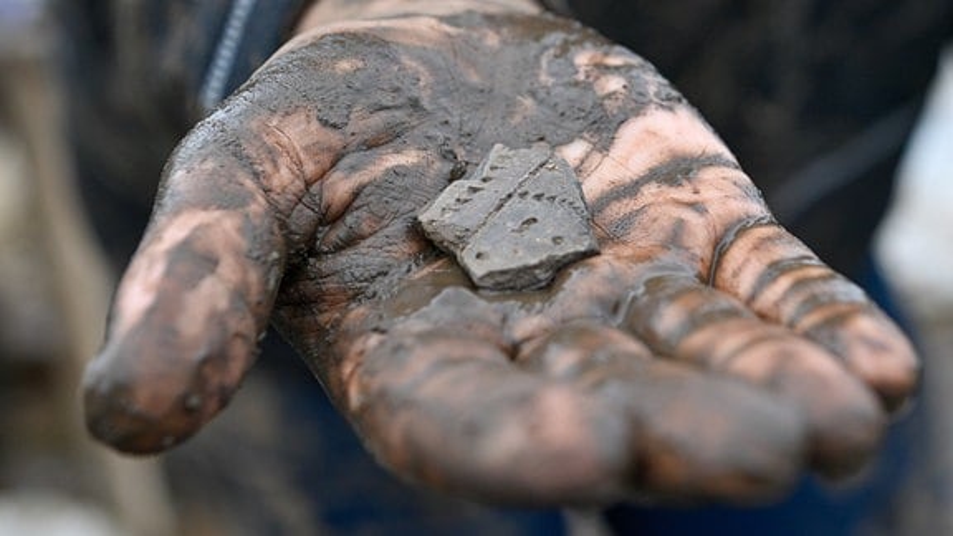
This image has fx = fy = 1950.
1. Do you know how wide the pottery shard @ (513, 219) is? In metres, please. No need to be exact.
Roughly 0.03 m.
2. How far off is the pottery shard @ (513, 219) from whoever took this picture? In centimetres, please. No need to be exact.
The camera is 40 cm from the pottery shard @ (513, 219).
